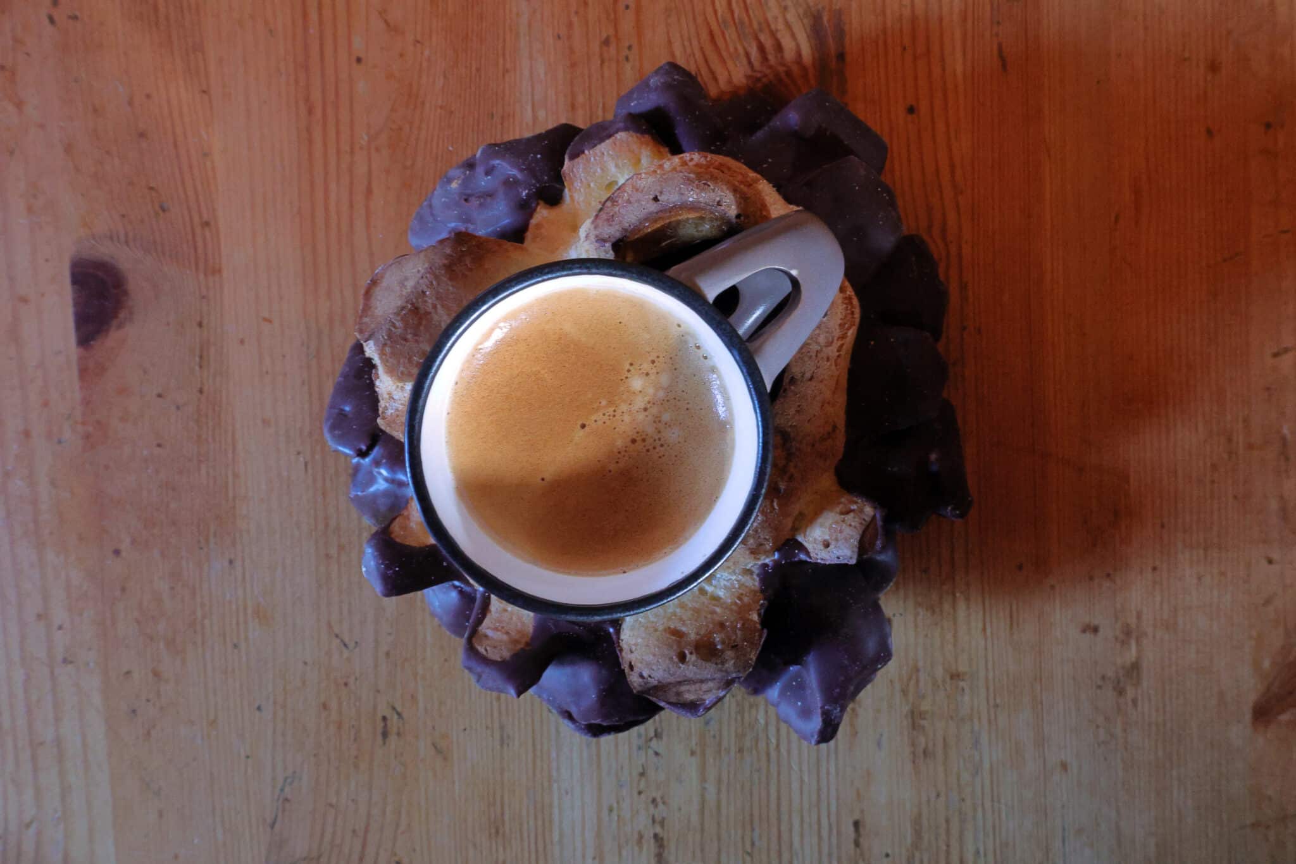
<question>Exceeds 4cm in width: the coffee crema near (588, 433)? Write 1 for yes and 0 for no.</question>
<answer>1</answer>
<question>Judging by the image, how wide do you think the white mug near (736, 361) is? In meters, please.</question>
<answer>0.065m.</answer>
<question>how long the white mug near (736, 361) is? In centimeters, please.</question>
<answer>9.5cm.</answer>
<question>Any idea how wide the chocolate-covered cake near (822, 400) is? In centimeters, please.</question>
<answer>14.6cm.</answer>
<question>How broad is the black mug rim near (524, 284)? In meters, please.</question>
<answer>0.069m.</answer>
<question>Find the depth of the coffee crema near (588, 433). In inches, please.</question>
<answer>8.5in.</answer>
